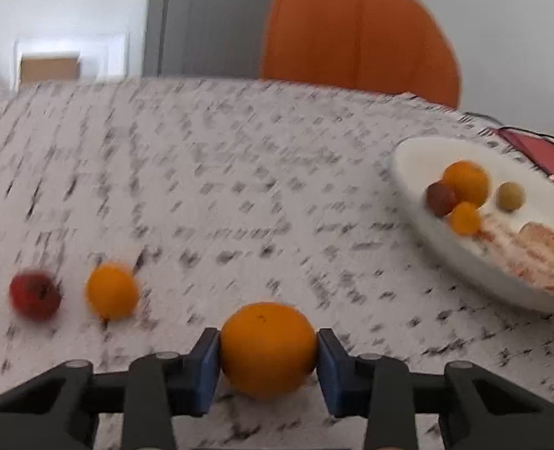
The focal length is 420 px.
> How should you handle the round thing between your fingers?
Grip gently to avoid bruising it
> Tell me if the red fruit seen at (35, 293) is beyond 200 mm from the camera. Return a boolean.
false
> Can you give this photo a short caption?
Gripper reaching for an orange fruit
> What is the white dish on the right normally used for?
It is normally used for holding or serving food.
